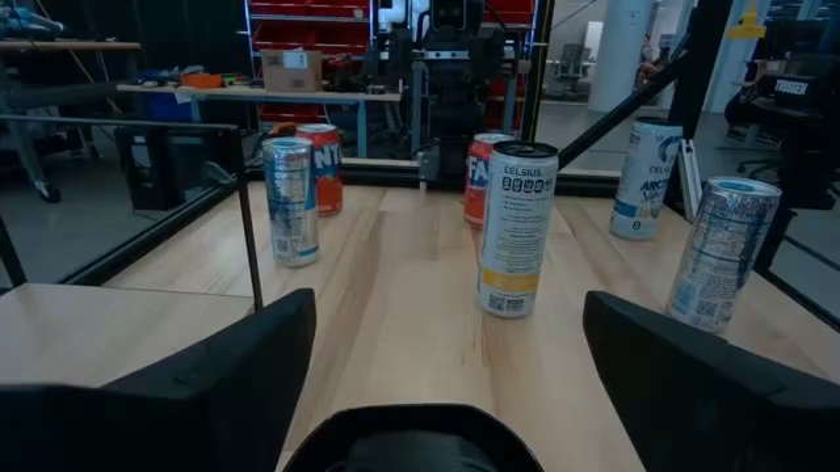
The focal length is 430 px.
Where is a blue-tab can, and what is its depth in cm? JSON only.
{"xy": [286, 151], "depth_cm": 43.8}
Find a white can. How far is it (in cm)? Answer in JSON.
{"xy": [654, 137], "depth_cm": 52.1}
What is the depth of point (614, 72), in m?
4.643
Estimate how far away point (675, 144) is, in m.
0.525
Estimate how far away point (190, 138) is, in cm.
263.9
